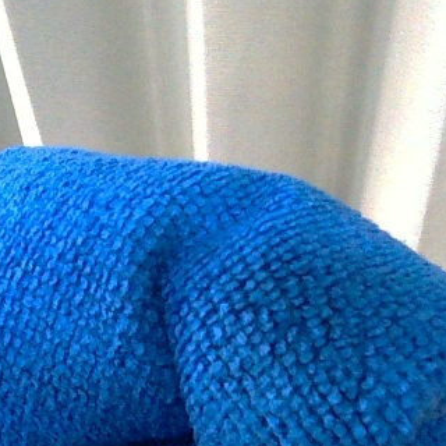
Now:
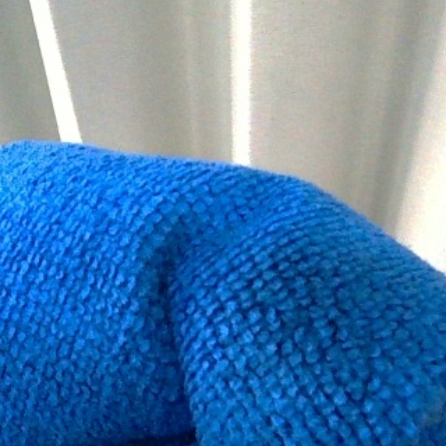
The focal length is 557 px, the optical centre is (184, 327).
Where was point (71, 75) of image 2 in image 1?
[31, 80]
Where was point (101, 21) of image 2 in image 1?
[58, 26]
